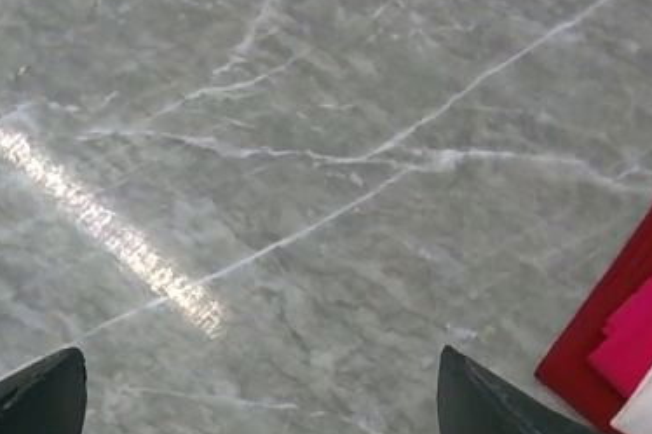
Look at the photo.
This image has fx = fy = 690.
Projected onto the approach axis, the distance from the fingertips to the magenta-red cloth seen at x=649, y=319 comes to 5 in.
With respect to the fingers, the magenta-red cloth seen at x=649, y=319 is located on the right.
